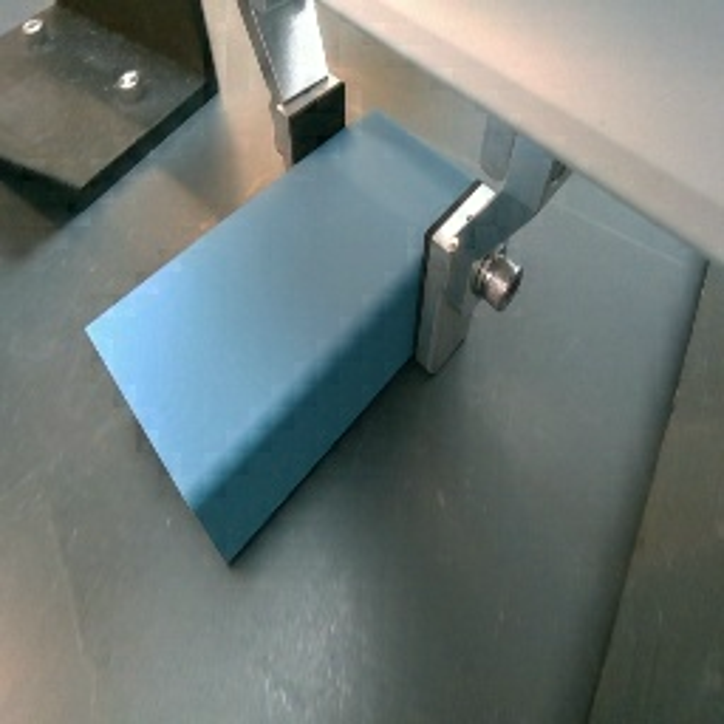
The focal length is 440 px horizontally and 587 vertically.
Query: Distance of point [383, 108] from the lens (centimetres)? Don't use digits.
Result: Twenty centimetres.
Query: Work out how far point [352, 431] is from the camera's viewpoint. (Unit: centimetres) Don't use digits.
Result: Thirteen centimetres.
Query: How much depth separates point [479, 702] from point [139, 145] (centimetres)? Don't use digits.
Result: Nine centimetres.
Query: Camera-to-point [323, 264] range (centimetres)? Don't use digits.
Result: Twelve centimetres.
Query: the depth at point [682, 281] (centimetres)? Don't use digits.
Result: Fifteen centimetres.
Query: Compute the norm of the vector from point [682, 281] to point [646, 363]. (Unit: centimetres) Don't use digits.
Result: Three centimetres.
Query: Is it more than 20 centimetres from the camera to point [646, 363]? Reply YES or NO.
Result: NO.
